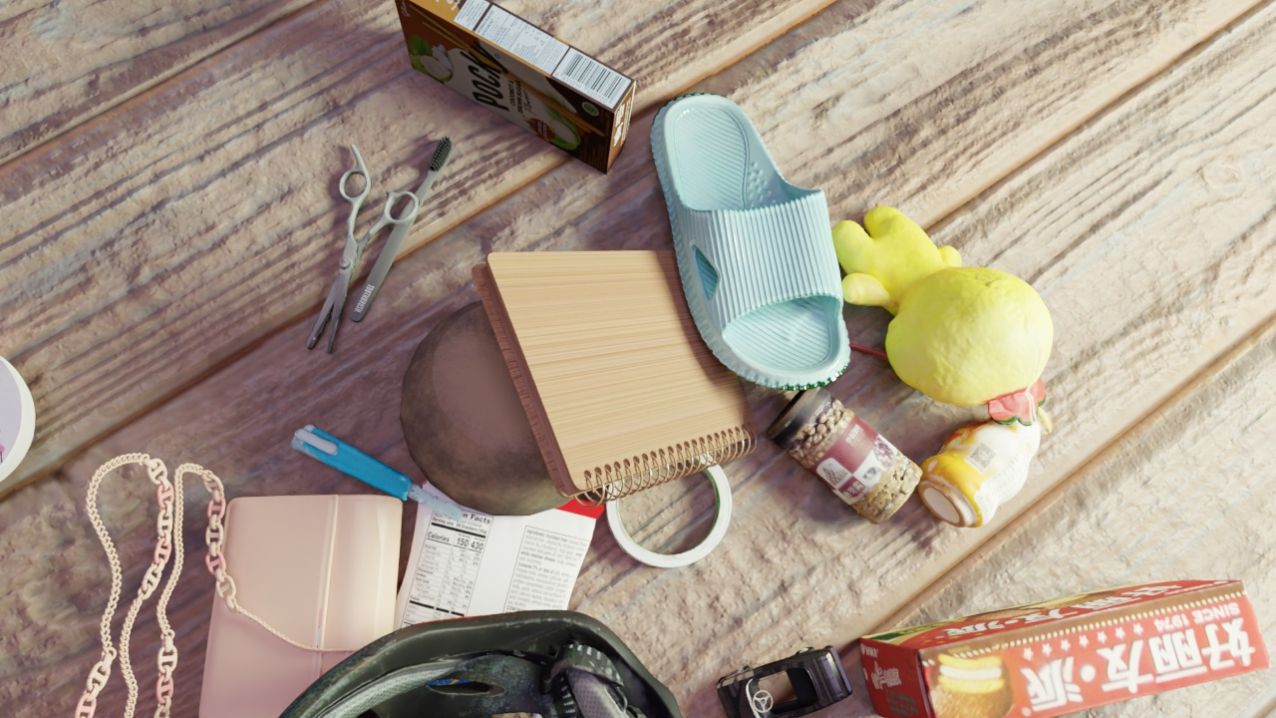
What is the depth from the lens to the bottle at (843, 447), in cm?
68.5
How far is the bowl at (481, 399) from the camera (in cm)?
64.9
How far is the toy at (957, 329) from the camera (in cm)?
70.0
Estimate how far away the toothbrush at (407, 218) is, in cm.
72.0
